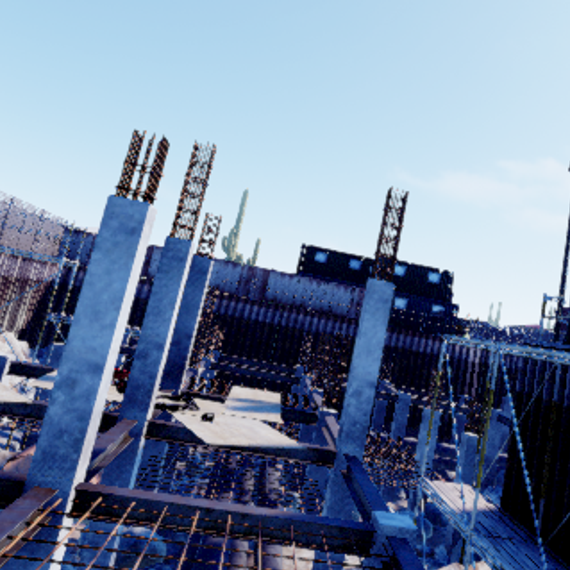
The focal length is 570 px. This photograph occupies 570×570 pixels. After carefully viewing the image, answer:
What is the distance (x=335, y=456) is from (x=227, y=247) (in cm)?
3886

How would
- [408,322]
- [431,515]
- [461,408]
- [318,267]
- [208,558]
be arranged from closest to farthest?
[208,558] → [431,515] → [461,408] → [408,322] → [318,267]

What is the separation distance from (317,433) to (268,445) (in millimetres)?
5787

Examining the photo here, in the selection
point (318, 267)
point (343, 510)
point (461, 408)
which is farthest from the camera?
point (318, 267)

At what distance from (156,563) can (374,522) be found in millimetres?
9889

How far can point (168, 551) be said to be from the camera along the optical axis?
18.4 meters

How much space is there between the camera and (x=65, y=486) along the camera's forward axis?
351 inches

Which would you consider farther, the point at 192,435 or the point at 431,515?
the point at 431,515

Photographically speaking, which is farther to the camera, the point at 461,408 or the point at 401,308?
the point at 401,308

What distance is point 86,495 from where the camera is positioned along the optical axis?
9.18m

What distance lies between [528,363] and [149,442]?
11431mm

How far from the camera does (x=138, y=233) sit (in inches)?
356

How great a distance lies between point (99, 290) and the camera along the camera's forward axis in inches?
354

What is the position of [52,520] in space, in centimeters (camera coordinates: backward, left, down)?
(-889, 304, 313)

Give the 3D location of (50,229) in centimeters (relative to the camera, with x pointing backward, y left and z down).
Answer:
(-3721, 1373, -364)

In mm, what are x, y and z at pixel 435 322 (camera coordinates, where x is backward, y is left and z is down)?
(-41354, -11227, 2648)

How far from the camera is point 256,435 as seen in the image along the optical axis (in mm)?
14315

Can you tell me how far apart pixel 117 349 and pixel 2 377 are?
11095mm

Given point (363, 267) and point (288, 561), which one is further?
point (363, 267)

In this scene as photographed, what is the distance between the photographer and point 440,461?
103 feet

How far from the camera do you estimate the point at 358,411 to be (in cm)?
1399

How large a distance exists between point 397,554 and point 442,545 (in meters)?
12.6

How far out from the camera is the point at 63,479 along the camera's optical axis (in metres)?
8.91
